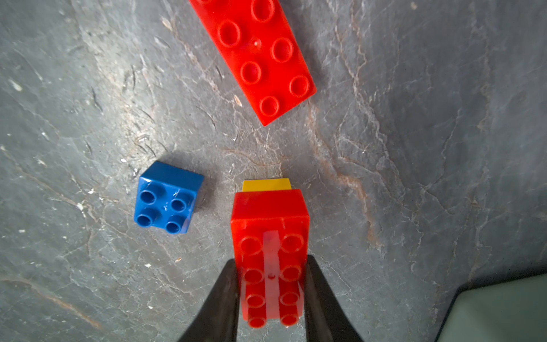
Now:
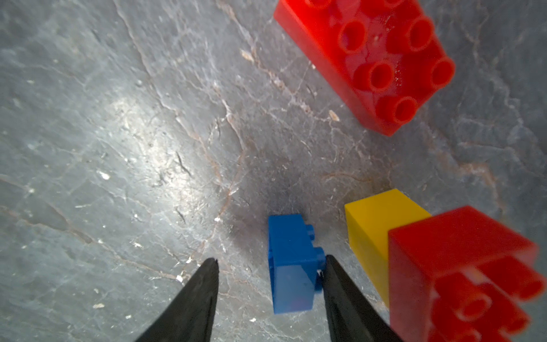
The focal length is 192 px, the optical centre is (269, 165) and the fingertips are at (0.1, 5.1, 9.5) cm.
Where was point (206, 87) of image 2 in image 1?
[126, 38]
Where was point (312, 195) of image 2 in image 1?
[212, 163]
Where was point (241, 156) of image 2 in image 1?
[152, 110]
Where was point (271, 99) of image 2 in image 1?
[184, 68]
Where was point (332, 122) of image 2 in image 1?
[235, 105]
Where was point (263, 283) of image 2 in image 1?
[160, 232]
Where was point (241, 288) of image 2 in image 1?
[139, 231]
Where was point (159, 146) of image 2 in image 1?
[75, 75]
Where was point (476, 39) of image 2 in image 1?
[356, 76]
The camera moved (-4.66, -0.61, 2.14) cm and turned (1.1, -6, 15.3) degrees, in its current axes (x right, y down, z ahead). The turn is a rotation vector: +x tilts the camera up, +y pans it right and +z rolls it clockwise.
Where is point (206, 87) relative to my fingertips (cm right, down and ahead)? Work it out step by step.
Match in image 1: (126, 38)
Lens distortion: small
Corrected for the turn = (126, 38) rotated by (-1.1, 6, -15.3) degrees = (131, 88)
Shift in x = 131 - 206 = -75 px
Pixels from centre = 131 - 269 = -138 px
Depth = (focal length * move right - pixels from centre * move ahead) / shift = (192 * (-4.66) - (-138) * 2.14) / (-75) = (-894.72 - (-295.32)) / (-75) = -599.4 / (-75) = 8.0 cm
Right of the camera ≈ -2.6 cm
Down from the camera ≈ -3.0 cm
From the fingertips = (right, down, depth) - fingertips = (-2.6, -3.0, 8.0) - (0.1, 5.1, 9.5) = (-2.7, -8.1, -1.5) cm
Is that point where the fingertips would close? no
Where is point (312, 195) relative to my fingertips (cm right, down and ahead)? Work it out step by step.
Match in image 1: (212, 163)
Lens distortion: small
Corrected for the turn = (212, 163) rotated by (-1.1, 6, -15.3) degrees = (235, 179)
Shift in x = 235 - 312 = -77 px
Pixels from centre = 235 - 269 = -34 px
Depth = (focal length * move right - pixels from centre * move ahead) / shift = (192 * (-4.66) - (-34) * 2.14) / (-77) = (-894.72 - (-72.76)) / (-77) = -821.96 / (-77) = 10.7 cm
Right of the camera ≈ 2.4 cm
Down from the camera ≈ 1.5 cm
From the fingertips = (right, down, depth) - fingertips = (2.4, 1.5, 10.7) - (0.1, 5.1, 9.5) = (2.3, -3.6, 1.2) cm
Is that point where the fingertips would close? no
